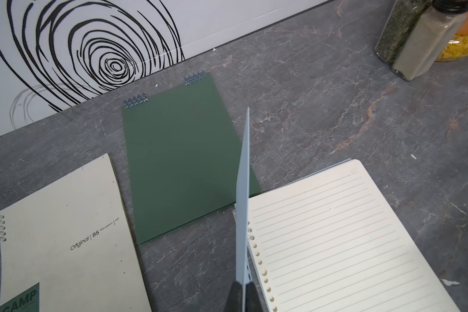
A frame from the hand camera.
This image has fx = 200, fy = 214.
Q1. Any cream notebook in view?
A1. yep

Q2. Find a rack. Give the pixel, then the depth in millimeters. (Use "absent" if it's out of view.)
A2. absent

